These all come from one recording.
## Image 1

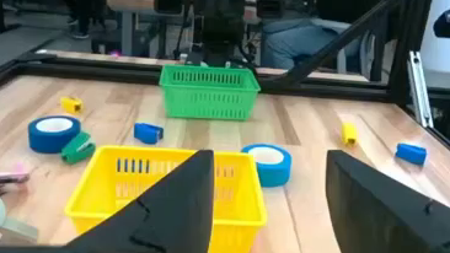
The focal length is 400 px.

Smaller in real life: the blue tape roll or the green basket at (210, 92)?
The blue tape roll.
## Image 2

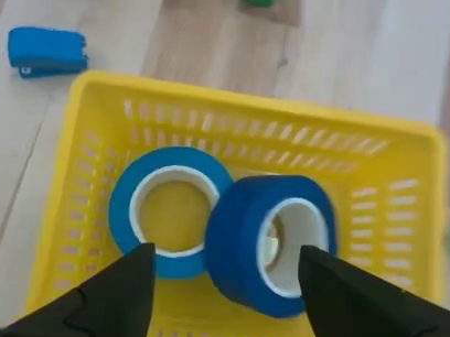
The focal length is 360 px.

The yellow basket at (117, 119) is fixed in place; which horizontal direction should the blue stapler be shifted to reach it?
Right.
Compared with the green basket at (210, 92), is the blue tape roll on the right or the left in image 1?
Left.
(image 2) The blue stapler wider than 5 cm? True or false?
False.
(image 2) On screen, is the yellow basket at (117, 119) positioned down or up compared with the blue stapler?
Down.
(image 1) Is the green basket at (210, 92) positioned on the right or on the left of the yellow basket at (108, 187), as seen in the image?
Right.
